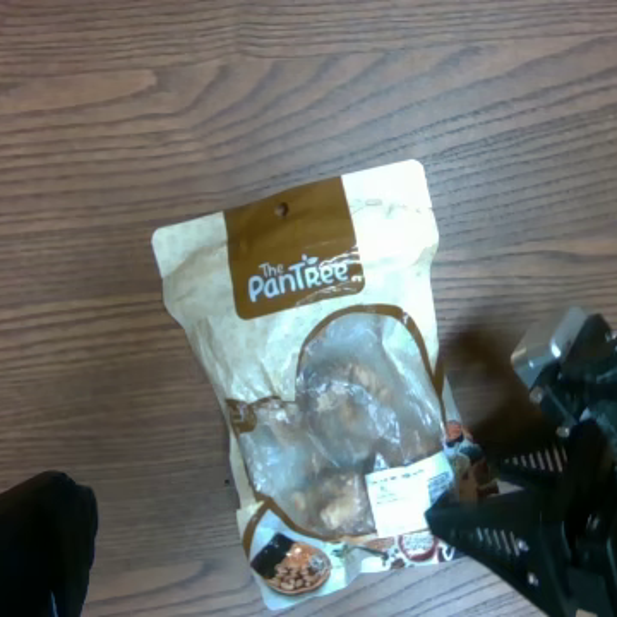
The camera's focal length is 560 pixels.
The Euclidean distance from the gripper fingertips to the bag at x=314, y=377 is 20.6 centimetres.
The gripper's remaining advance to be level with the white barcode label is 15.5 centimetres.
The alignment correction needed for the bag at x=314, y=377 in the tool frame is 2.0 centimetres left and 9.3 centimetres down.
